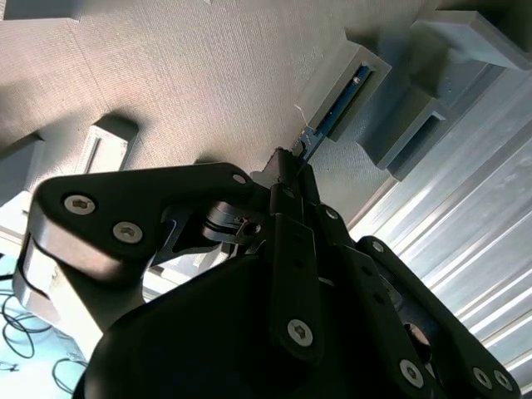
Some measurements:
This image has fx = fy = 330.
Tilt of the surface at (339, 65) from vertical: 1 degree
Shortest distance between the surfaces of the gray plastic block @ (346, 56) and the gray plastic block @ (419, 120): 0.8in
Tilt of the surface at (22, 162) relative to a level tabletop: 86 degrees
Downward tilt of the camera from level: 58 degrees
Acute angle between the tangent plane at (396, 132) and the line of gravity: 1 degree
